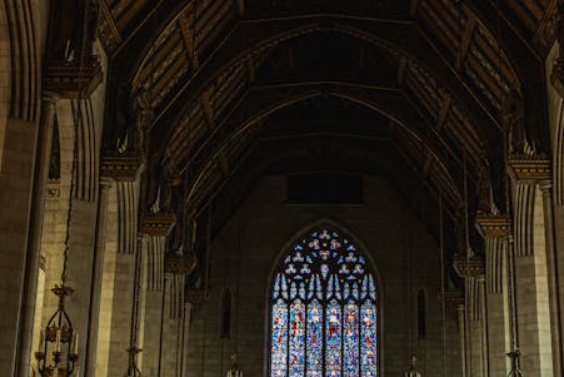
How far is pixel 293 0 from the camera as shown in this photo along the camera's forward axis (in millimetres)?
24972

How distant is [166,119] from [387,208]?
1330 centimetres

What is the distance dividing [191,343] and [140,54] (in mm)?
15835

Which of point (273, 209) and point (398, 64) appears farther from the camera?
point (273, 209)

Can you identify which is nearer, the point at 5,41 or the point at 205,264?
the point at 5,41

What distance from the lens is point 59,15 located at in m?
16.2

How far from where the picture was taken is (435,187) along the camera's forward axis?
32.1 meters

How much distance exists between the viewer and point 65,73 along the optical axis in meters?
15.4

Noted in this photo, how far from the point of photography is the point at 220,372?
3315cm

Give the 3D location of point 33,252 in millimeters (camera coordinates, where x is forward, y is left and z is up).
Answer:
(14713, 3944, -1029)

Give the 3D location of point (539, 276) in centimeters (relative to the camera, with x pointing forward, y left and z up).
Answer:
(2177, -626, -213)

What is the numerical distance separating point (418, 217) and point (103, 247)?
17817 millimetres

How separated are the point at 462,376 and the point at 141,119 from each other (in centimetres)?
1713

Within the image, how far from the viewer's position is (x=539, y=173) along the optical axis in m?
18.6

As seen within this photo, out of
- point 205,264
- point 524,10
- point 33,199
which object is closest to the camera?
point 33,199

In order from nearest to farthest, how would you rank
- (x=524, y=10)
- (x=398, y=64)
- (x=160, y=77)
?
(x=524, y=10), (x=160, y=77), (x=398, y=64)

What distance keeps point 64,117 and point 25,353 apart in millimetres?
5208

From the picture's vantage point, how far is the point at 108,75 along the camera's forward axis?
19913mm

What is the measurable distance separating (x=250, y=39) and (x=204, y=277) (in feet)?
36.6

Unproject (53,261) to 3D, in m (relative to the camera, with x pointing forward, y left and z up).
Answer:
(20.07, 4.96, -1.60)

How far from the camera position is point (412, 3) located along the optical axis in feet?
80.6

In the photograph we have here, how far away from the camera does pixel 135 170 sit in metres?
19.3

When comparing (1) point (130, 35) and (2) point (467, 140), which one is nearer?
(1) point (130, 35)
